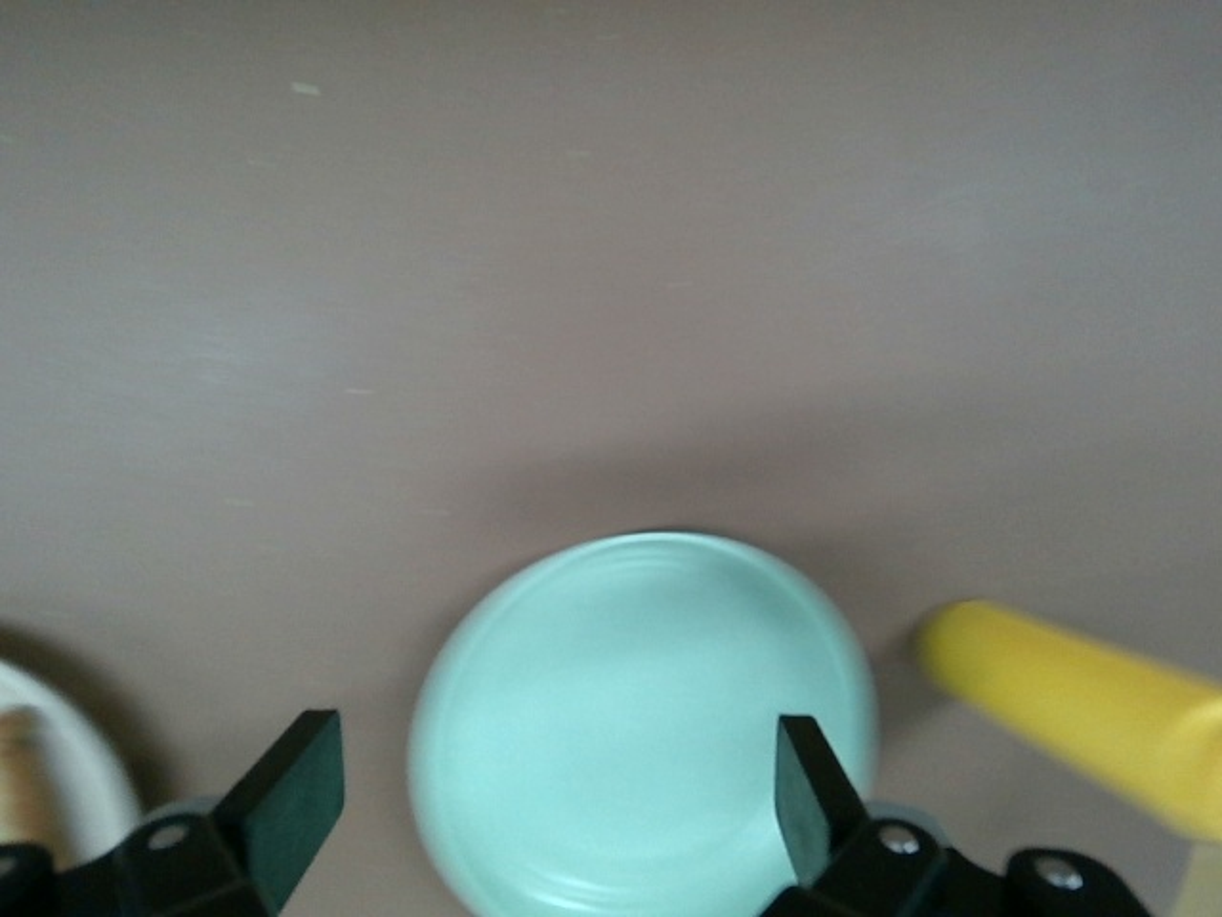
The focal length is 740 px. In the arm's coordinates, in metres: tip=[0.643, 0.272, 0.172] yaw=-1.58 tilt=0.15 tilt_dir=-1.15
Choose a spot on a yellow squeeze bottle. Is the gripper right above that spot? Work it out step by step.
Yellow squeeze bottle: at (1079, 709)
Spot straight below the gripper: (538, 581)
Gap right in the image: about 0.191 m
Gap up in the image: about -0.039 m
Image right, in the arm's axes = (cos(yaw), sin(yaw)) = (cos(-1.58), sin(-1.58)) = (-0.009, -1.000)
Image up, in the arm's axes = (-sin(yaw), cos(yaw)) = (1.000, -0.009)
Move = gap right * image right + gap up * image up = 0.191 * (-0.009, -1.000) + (-0.039) * (1.000, -0.009) = (-0.041, -0.191) m
New position = tip + move = (0.643, 0.272) + (-0.041, -0.191) = (0.602, 0.081) m
Distance to move = sqrt((-0.041)^2 + (-0.191)^2) = 0.195 m
Lined up (within 0.02 m)? 0.195 >= 0.02, so no
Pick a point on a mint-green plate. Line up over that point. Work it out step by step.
Mint-green plate: at (638, 717)
Spot straight below the gripper: (538, 581)
Gap right in the image: about 0.046 m
Gap up in the image: about -0.071 m
Image right, in the arm's axes = (cos(yaw), sin(yaw)) = (cos(-1.58), sin(-1.58)) = (-0.009, -1.000)
Image up, in the arm's axes = (-sin(yaw), cos(yaw)) = (1.000, -0.009)
Move = gap right * image right + gap up * image up = 0.046 * (-0.009, -1.000) + (-0.071) * (1.000, -0.009) = (-0.071, -0.045) m
New position = tip + move = (0.643, 0.272) + (-0.071, -0.045) = (0.572, 0.227) m
Distance to move = sqrt((-0.071)^2 + (-0.045)^2) = 0.084 m
Already lined up (within 0.02 m)? 0.084 >= 0.02, so no
